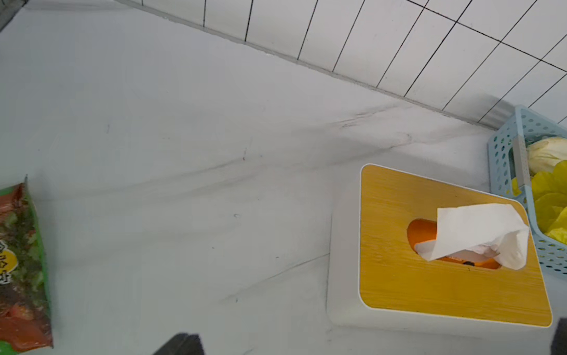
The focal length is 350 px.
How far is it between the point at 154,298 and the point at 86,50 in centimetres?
27.1

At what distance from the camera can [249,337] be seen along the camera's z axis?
34.2cm

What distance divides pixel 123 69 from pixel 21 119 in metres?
0.102

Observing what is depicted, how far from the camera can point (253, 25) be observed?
1.627 ft

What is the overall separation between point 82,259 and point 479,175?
49.5 centimetres

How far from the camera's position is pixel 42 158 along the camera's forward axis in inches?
14.72

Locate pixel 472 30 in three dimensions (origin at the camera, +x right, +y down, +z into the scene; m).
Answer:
(0.265, -0.193, 0.437)

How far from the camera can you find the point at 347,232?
1.106 ft

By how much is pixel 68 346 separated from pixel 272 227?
0.179 meters

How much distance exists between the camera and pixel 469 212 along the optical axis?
0.264m

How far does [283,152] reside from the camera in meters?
0.435

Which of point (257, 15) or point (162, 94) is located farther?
point (257, 15)

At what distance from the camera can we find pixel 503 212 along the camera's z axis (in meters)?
0.269

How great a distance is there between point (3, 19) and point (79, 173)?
0.727 feet

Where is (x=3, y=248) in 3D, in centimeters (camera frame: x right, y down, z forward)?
(-19.6, 4.5, 30.9)

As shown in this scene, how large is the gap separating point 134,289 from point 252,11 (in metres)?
0.339

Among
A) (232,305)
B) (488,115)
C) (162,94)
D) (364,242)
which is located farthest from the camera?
(488,115)

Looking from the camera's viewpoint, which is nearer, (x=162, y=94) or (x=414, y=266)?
(x=414, y=266)

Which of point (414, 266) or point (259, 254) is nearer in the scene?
point (414, 266)

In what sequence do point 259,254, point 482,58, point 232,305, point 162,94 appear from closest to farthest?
point 232,305
point 259,254
point 162,94
point 482,58

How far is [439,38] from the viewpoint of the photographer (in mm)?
457

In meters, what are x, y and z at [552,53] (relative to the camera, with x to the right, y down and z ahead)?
(0.396, -0.171, 0.438)

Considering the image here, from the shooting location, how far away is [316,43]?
50.2 cm
